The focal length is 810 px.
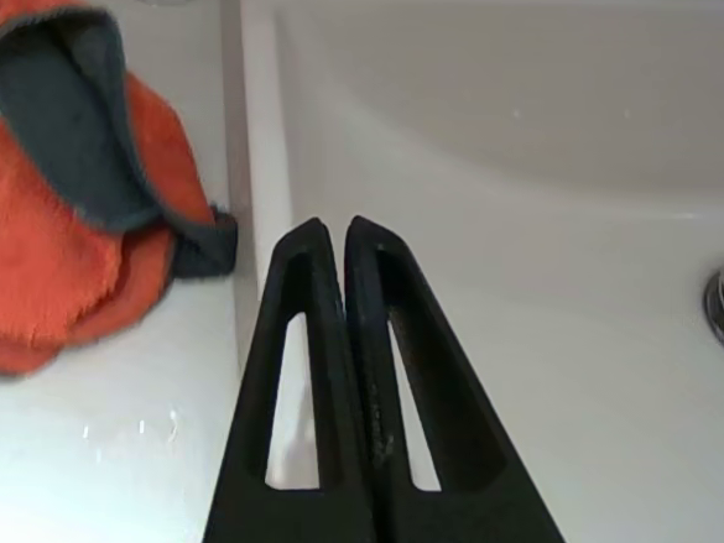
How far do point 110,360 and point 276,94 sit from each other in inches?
5.20

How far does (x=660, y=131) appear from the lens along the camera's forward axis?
47.7cm

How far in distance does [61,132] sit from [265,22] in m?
0.109

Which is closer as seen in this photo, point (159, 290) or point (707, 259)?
point (159, 290)

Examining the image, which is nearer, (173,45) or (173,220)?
(173,220)

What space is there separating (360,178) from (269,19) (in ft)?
0.322

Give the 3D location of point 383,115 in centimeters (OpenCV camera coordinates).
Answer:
(0.9, -8.3, 43.2)

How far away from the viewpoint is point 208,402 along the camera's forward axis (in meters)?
0.321

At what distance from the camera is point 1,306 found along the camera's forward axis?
29.3 centimetres

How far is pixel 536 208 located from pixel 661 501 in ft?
0.547

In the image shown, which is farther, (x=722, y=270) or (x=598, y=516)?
(x=722, y=270)

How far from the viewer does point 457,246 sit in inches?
17.11

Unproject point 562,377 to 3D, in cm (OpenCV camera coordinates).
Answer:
(9.8, 5.4, 41.5)

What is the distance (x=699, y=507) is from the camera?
1.298ft

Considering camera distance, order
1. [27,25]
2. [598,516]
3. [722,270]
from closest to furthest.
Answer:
[27,25]
[598,516]
[722,270]

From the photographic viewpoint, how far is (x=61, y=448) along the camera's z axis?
0.300 metres

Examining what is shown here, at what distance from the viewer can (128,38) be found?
16.54 inches

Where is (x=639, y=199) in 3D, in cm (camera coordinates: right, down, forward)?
(15.9, -4.1, 48.9)

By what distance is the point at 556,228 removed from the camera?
1.522 ft

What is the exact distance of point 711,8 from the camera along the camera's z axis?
435 millimetres

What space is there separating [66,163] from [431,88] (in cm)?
20.6

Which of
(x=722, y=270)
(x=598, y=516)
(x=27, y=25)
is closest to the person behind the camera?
(x=27, y=25)

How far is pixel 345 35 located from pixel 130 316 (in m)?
0.175
